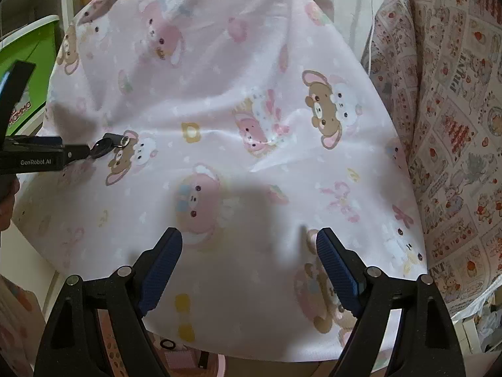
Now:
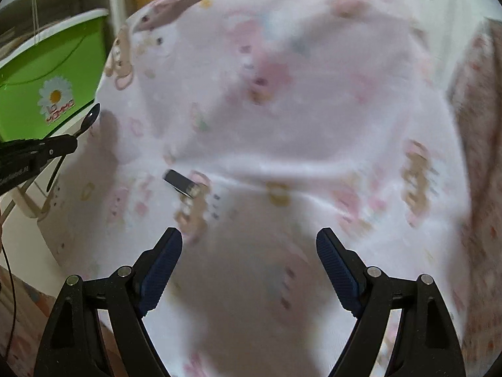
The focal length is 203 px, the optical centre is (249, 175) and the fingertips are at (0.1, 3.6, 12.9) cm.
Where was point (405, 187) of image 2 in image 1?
[312, 113]
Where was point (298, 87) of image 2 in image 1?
[188, 39]
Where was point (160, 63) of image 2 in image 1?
[97, 46]
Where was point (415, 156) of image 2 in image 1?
[315, 84]
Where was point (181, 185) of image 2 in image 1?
[115, 141]
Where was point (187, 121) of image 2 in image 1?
[117, 87]
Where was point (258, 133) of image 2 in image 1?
[166, 82]
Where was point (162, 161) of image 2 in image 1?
[101, 129]
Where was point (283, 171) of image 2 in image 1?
[189, 110]
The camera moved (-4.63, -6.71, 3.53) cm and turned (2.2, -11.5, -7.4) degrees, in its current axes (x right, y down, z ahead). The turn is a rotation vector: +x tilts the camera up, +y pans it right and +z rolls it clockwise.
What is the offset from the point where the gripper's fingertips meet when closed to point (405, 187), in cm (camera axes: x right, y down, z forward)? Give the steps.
Match in image 1: (312, 113)
Lens distortion: too large to triangulate
Depth ≈ 17.8 cm
Right of the camera ≈ 17.5 cm
Down from the camera ≈ 1.4 cm
From the fingertips = (right, down, depth) - fingertips = (17.5, 1.4, 17.8) - (0.1, 3.6, 12.9) = (17.4, -2.2, 4.9) cm
Between the fingers? no
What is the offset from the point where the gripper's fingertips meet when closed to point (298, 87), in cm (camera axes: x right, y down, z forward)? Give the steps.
Match in image 1: (188, 39)
Lens distortion: too large to triangulate
Depth ≈ 14.0 cm
Right of the camera ≈ 3.7 cm
Down from the camera ≈ -6.6 cm
From the fingertips = (right, down, depth) - fingertips = (3.7, -6.6, 14.0) - (0.1, 3.6, 12.9) = (3.6, -10.2, 1.1) cm
Between the fingers? no
